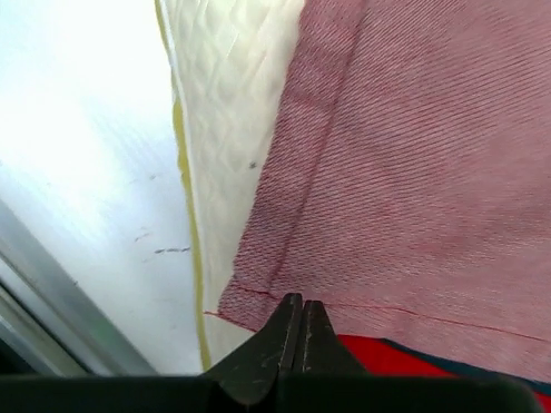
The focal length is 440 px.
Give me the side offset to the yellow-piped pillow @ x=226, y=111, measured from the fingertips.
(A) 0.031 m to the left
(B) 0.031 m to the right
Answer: (A) 0.031 m to the left
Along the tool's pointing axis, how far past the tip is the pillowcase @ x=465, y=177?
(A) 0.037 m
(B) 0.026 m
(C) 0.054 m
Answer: (A) 0.037 m
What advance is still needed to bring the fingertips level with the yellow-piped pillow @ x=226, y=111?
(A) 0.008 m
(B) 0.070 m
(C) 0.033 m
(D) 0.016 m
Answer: (B) 0.070 m
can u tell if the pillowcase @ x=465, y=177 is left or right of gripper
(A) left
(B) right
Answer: (B) right
